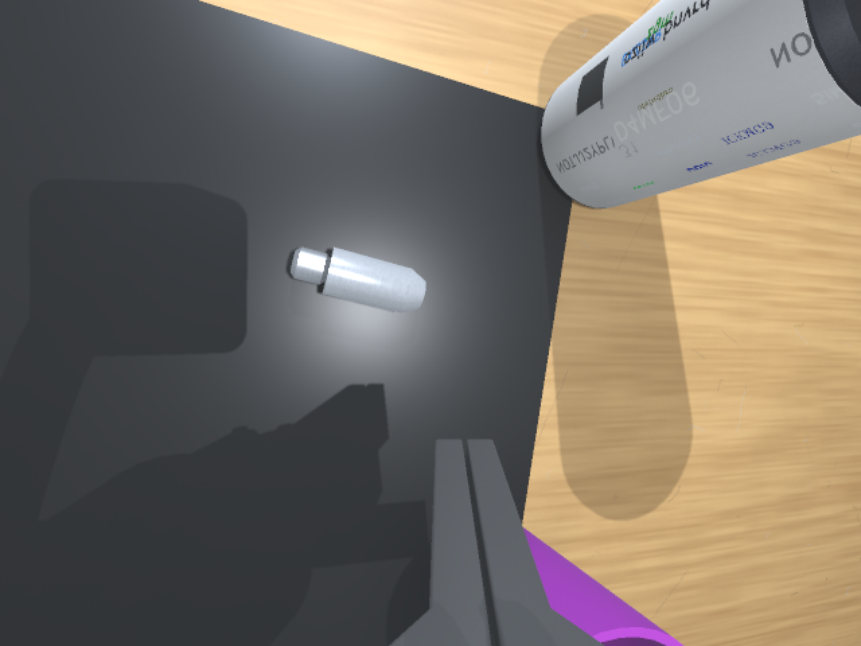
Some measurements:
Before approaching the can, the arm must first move 0.073 m to the right and 0.096 m up.
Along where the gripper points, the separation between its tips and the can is 0.047 m.
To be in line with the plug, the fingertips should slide 0.035 m to the left.
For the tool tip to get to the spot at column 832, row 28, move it 0.082 m to the right, 0.105 m up and 0.018 m forward.
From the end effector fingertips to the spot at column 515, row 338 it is 0.112 m.
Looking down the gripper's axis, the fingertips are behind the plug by 0.076 m.
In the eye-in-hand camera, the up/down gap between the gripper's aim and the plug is 0.036 m up.
